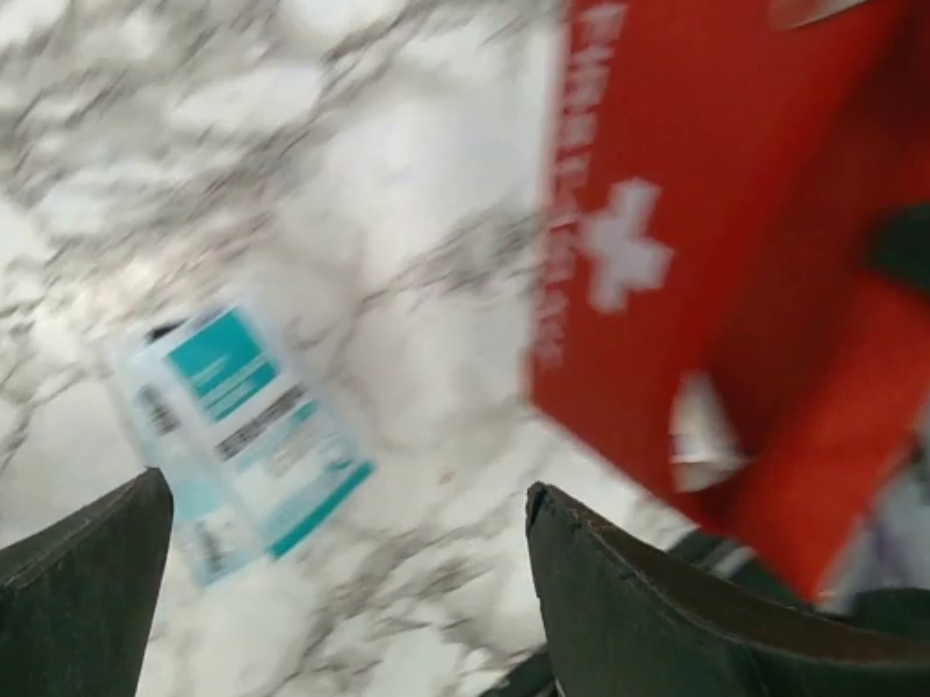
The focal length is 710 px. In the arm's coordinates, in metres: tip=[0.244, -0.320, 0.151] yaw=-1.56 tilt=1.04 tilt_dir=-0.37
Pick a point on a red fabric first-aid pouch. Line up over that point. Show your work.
Red fabric first-aid pouch: at (752, 116)
Going straight down, the gripper lands at: (162, 481)
Error right in the picture: about 0.081 m
Error up in the picture: about 0.086 m
Picture right, in the arm's axes = (cos(yaw), sin(yaw)) = (cos(-1.56), sin(-1.56)) = (0.011, -1.000)
Picture up, in the arm's axes = (-sin(yaw), cos(yaw)) = (1.000, 0.011)
Move = error right * picture right + error up * picture up = 0.081 * (0.011, -1.000) + 0.086 * (1.000, 0.011) = (0.087, -0.080) m
Target = tip + move = (0.244, -0.320) + (0.087, -0.080) = (0.331, -0.400) m
Length of the move = sqrt(0.087^2 + (-0.080)^2) = 0.118 m
Lined up before moving (within 0.02 m)? 0.118 >= 0.02, so no
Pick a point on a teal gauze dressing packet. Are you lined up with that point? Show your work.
Teal gauze dressing packet: at (257, 457)
Going straight down, the gripper lands at: (162, 481)
Error right in the picture: about 0.037 m
Error up in the picture: about 0.010 m
Picture right, in the arm's axes = (cos(yaw), sin(yaw)) = (cos(-1.56), sin(-1.56)) = (0.011, -1.000)
Picture up, in the arm's axes = (-sin(yaw), cos(yaw)) = (1.000, 0.011)
Move = error right * picture right + error up * picture up = 0.037 * (0.011, -1.000) + 0.010 * (1.000, 0.011) = (0.010, -0.037) m
Target = tip + move = (0.244, -0.320) + (0.010, -0.037) = (0.254, -0.357) m
Length of the move = sqrt(0.010^2 + (-0.037)^2) = 0.038 m
Lined up (within 0.02 m)? 0.038 >= 0.02, so no
